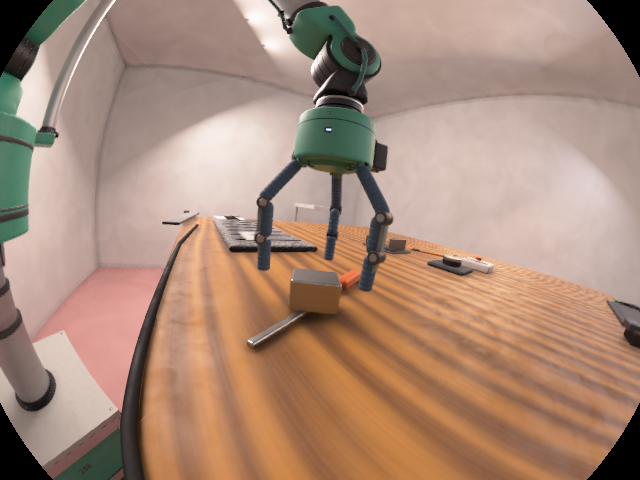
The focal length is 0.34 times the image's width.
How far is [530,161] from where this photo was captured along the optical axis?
1252 millimetres

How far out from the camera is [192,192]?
6.852 feet

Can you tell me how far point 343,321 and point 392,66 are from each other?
2.363 meters

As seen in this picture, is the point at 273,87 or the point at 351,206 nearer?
the point at 273,87

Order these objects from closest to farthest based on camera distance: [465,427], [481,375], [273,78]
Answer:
[465,427] → [481,375] → [273,78]

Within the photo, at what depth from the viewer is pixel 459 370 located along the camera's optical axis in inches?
6.14

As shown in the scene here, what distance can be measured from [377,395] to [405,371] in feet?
0.145

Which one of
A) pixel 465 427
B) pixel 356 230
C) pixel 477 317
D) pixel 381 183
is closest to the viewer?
pixel 465 427

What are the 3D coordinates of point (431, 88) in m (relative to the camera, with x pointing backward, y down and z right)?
(-1.775, -1.692, 1.245)

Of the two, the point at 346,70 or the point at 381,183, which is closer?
the point at 346,70

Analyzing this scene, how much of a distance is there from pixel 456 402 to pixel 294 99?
311.6 centimetres

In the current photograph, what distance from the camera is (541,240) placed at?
3.995ft

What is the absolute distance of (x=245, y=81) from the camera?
2.062m

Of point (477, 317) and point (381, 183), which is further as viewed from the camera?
point (381, 183)

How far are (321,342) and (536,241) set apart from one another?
2235 millimetres

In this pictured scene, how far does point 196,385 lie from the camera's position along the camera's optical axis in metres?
0.116

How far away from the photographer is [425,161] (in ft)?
7.627

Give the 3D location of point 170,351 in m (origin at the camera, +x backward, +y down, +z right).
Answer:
(-0.141, 0.098, -0.131)

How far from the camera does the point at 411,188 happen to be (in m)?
2.525

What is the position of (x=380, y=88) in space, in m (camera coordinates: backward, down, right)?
(-2.073, -1.807, 0.721)

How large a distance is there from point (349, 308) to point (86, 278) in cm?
260.6

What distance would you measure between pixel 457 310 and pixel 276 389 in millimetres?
310

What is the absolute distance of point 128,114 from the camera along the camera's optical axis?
1428 mm
